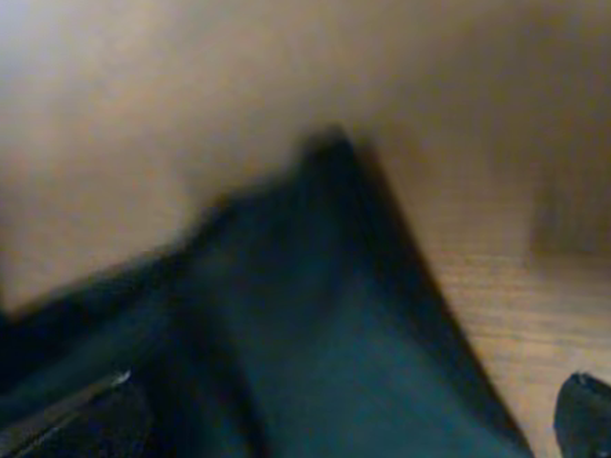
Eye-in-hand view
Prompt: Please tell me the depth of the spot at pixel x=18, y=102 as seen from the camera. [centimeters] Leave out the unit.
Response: 36

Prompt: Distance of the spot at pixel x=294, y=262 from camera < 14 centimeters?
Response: No.

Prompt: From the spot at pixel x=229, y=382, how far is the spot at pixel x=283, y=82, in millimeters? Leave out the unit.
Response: 154

